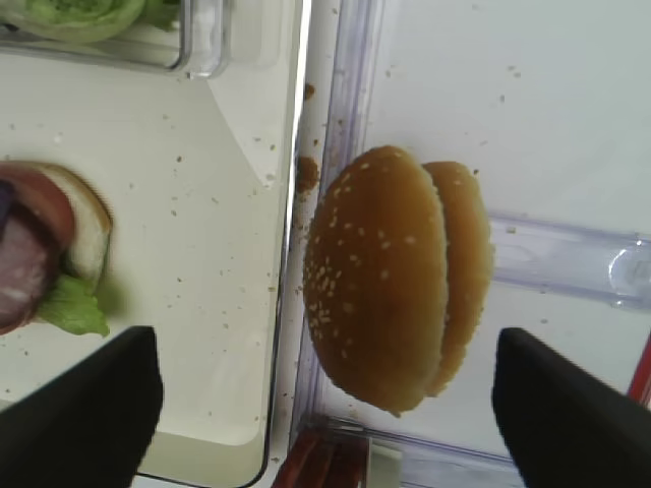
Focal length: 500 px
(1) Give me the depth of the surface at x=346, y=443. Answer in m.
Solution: 0.27 meters
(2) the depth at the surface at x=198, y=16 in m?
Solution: 0.22 meters
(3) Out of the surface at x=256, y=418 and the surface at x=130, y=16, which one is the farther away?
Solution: the surface at x=256, y=418
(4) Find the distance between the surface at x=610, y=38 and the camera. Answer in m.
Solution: 0.20 meters
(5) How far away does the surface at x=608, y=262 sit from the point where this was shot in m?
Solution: 0.24 meters
